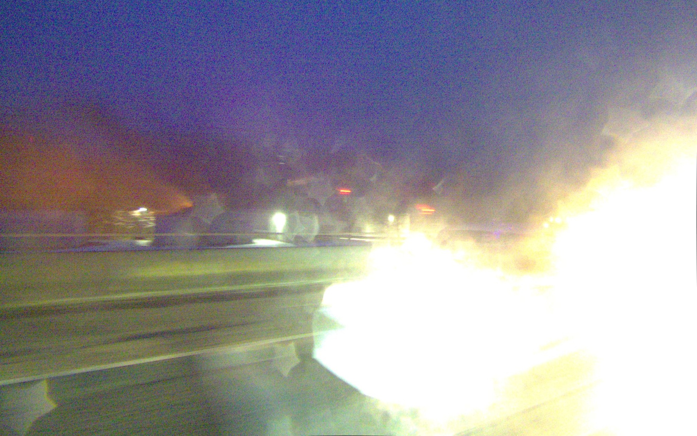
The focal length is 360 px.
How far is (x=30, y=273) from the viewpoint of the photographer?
5.93 meters

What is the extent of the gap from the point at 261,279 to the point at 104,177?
4113cm

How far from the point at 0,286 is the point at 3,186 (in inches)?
1546

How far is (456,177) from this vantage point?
19.7m

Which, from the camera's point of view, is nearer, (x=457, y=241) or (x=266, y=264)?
(x=457, y=241)

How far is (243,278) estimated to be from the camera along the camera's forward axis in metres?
7.55

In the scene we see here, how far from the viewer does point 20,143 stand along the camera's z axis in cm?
5245

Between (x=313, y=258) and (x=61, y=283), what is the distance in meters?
4.68

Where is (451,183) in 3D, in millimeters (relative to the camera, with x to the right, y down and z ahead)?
(5653, -2025, 20087)

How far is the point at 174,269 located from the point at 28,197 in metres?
39.1

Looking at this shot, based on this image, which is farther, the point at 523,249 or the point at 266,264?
the point at 266,264

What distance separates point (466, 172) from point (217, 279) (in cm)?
1597

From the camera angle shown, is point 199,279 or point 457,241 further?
point 199,279

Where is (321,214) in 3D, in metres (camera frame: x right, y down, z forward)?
(-5.60, -1.02, 66.40)

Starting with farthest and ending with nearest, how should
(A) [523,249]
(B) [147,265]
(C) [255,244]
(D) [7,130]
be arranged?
(D) [7,130] → (C) [255,244] → (B) [147,265] → (A) [523,249]

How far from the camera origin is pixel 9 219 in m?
27.4

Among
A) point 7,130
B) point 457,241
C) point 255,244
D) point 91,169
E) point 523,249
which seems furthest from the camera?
point 7,130

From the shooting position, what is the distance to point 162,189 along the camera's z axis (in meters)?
40.5

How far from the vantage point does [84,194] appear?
36924 millimetres

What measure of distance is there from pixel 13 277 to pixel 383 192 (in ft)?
142

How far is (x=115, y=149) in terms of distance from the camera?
3999cm

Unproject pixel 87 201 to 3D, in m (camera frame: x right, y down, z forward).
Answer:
(-27.81, -1.91, 37.73)

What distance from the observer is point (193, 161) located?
137ft
